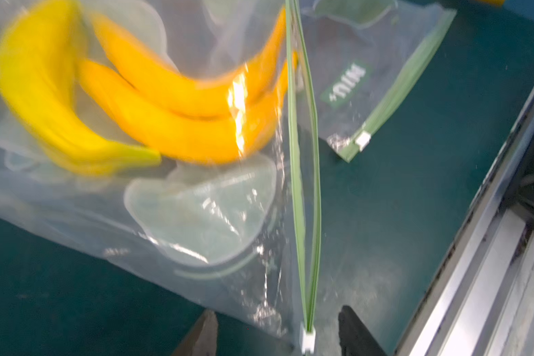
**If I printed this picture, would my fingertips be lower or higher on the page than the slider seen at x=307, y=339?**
Higher

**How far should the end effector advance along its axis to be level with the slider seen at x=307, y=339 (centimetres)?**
3.0 cm

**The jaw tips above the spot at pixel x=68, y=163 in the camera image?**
No

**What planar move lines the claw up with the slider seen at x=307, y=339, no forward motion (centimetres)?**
Right 2.0 cm, down 8.2 cm

